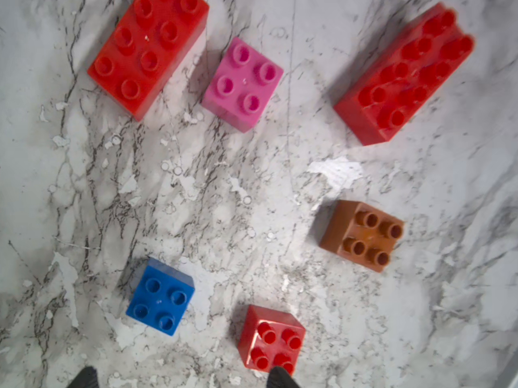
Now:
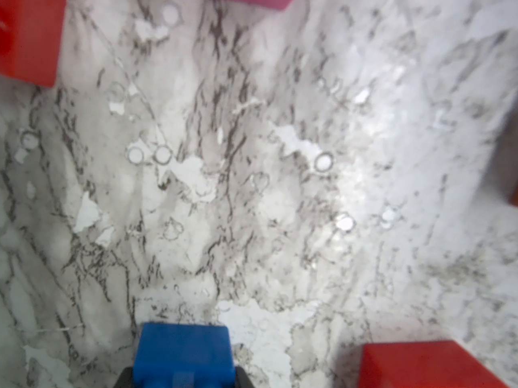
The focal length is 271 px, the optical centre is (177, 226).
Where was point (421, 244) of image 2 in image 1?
[282, 254]
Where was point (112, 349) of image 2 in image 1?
[110, 270]
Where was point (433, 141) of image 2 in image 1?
[291, 206]
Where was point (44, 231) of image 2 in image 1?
[102, 186]
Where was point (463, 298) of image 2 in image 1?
[297, 289]
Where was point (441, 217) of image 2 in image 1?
[291, 244]
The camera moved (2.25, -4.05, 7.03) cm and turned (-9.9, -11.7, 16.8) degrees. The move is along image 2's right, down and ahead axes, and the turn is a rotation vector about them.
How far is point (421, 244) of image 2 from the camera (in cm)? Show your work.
Same point in image 1: (282, 254)
Lens distortion: small
Corrected for the turn = (282, 254) rotated by (9.9, 11.7, -16.8) degrees = (350, 164)
Parallax in y = 164 - 244 = -80 px
Pixels from centre = 164 - 226 = -62 px
Depth = (focal length × move down - pixels from centre × move ahead) / parallax = (271 × (-4.05) - (-62) × 7.03) / (-80) = (-1097.55 - (-435.86)) / (-80) = -661.69 / (-80) = 8.3 cm
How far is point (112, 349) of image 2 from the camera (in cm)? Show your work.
Same point in image 1: (110, 270)
Lens distortion: small, but non-square pixels can throw off triangulation
Estimated depth ≈ 10.0 cm
